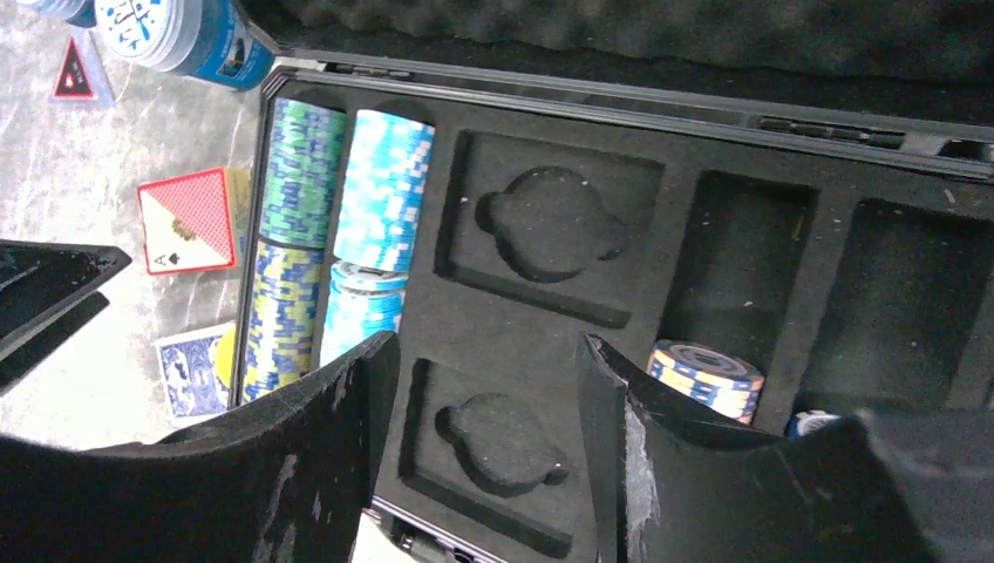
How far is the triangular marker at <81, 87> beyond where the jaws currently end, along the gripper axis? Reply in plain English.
Roughly 0.285 meters.
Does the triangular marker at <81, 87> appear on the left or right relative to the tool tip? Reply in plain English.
Left.
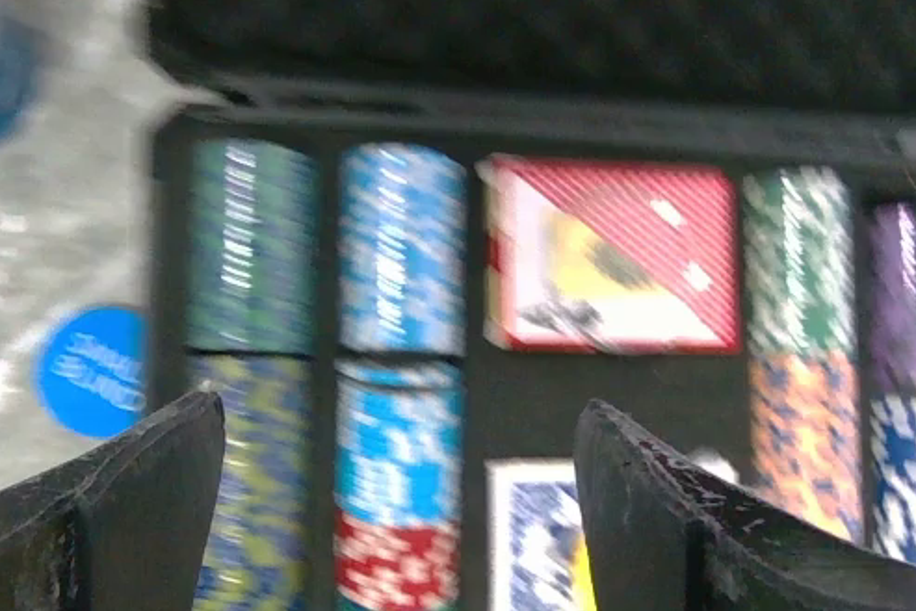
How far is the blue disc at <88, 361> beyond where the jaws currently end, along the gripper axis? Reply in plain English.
Roughly 0.098 meters.
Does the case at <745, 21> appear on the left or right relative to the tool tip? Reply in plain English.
Right.
